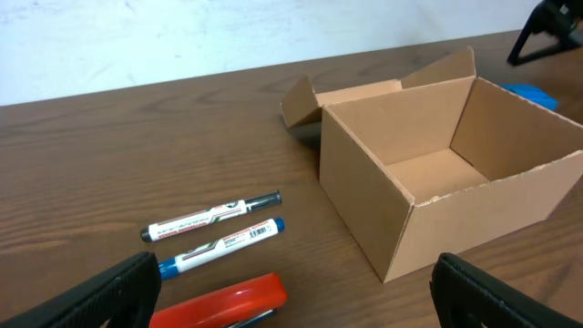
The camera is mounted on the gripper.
Is the blue-capped marker located at <251, 235> left or right of the gripper, and by how much?
Best guess: 3.8 centimeters left.
Is the blue-capped marker located at <251, 235> still farther away than 7.8 centimeters along the line the tool tip is pointing?
Yes
